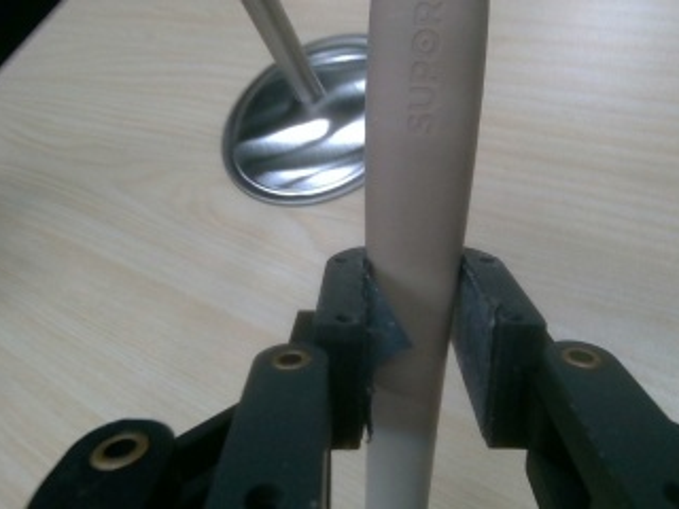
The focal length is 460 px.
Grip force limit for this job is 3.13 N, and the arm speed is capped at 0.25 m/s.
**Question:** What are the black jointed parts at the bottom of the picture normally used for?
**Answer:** Gripping and holding things

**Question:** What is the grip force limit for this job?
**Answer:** 3.13 N

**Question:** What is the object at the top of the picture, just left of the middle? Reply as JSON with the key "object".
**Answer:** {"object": "round shiny metal base with a rod"}

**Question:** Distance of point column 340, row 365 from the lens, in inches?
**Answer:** Maybe 3.0 in.

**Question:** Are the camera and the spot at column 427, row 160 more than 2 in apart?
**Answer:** Yes.

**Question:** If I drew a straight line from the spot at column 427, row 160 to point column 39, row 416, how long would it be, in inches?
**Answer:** The distance is about 12.1 in.

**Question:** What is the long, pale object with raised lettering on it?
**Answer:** It is a handle, probably of a kitchen utensil.

